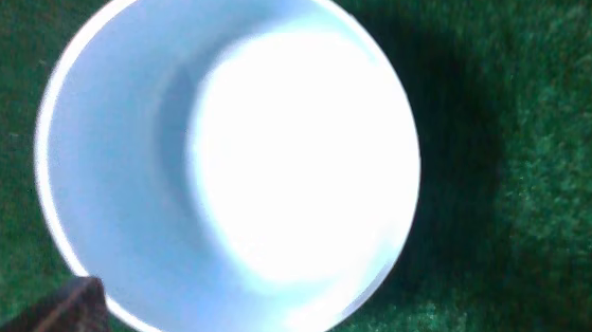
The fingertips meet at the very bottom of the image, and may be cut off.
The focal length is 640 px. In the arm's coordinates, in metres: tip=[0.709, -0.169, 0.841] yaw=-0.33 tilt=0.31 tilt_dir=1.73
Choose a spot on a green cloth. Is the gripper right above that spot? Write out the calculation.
Green cloth: at (517, 13)
Spot straight below the gripper: (381, 224)
Error right in the picture ≈ 0.045 m
Error up in the picture ≈ 0.067 m
Picture right, in the arm's axes = (cos(yaw), sin(yaw)) = (cos(-0.33), sin(-0.33)) = (0.946, -0.324)
Picture up, in the arm's axes = (-sin(yaw), cos(yaw)) = (0.324, 0.946)
Move = error right × picture right + error up × picture up = 0.045 × (0.946, -0.324) + 0.067 × (0.324, 0.946) = (0.064, 0.049) m
New position = tip + move = (0.709, -0.169) + (0.064, 0.049) = (0.773, -0.120) m
Distance to move = √(0.064² + 0.049²) = 0.081 m
Lined up (within 0.02 m)? 0.081 ≥ 0.02, so no
